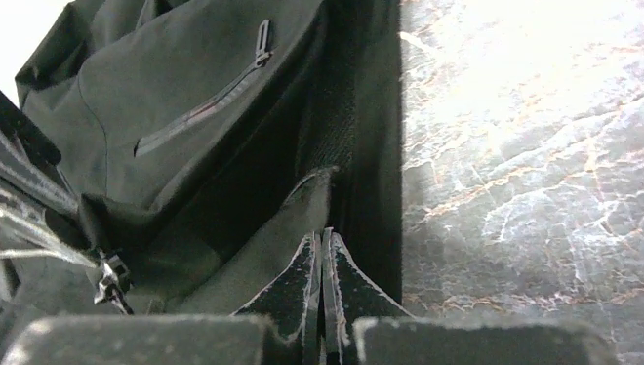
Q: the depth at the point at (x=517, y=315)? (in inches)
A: 5.1 inches
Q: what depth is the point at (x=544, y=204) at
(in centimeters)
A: 13.1 centimeters
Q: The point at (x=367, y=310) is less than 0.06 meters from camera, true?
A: no
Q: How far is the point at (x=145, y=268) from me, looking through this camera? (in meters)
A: 0.178 meters
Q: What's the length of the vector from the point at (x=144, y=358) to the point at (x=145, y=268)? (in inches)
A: 6.3 inches
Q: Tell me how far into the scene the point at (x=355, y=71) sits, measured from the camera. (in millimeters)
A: 199 millimeters
